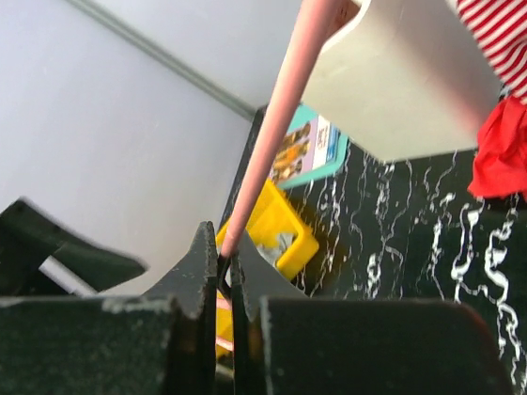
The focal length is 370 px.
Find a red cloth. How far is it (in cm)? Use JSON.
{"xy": [501, 161], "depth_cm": 44.2}
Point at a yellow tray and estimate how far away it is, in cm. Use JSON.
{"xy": [273, 217], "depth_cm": 85.2}
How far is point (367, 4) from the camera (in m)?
0.396
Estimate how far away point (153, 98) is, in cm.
104.2
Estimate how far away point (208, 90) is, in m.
1.134
